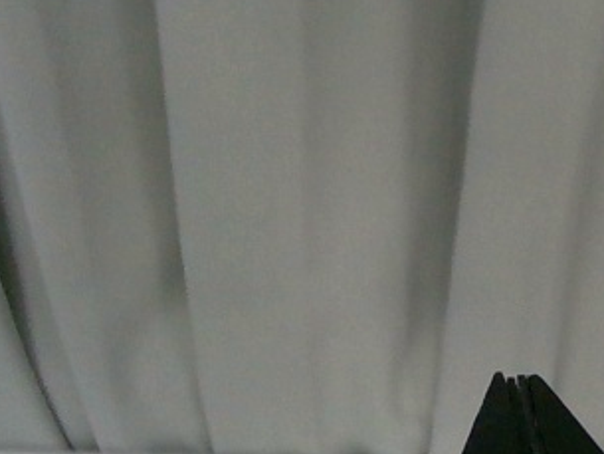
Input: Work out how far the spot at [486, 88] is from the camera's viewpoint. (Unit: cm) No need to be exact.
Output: 34 centimetres
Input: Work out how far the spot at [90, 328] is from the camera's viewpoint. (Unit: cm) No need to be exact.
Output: 47 centimetres
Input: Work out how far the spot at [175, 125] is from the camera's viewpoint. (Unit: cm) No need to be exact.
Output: 37 centimetres
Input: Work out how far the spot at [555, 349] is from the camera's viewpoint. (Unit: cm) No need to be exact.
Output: 43 centimetres
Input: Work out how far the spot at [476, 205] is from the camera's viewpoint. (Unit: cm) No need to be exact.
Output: 37 centimetres
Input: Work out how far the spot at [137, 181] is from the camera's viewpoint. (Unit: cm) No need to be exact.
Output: 42 centimetres
